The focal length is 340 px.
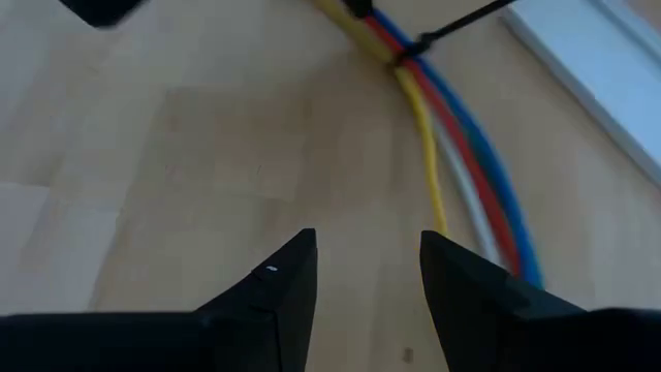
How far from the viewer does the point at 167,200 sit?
0.547 feet

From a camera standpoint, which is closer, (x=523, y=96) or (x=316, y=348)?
(x=316, y=348)

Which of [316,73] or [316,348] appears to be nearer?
[316,348]

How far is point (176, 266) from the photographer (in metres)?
0.155

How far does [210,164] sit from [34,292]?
0.099 meters

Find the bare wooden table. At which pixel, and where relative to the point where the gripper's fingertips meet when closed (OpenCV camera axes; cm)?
(156, 177), offset (-10.3, -2.4, 6.3)

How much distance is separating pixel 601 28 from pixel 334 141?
0.536 feet

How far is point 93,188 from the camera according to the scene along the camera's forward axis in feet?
0.563

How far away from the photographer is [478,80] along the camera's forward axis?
0.590 feet

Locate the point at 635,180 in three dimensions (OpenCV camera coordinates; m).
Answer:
(0.142, -0.003, 0.156)

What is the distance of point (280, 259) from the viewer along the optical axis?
0.263 ft

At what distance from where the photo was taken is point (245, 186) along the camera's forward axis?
167 millimetres

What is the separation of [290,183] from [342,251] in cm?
4.2

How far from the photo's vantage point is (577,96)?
17.2cm

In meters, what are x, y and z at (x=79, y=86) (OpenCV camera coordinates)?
(-0.153, -0.060, 0.196)

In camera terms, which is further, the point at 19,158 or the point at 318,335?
the point at 19,158

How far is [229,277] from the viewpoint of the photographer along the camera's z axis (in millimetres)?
151

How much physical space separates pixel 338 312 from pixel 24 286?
149mm
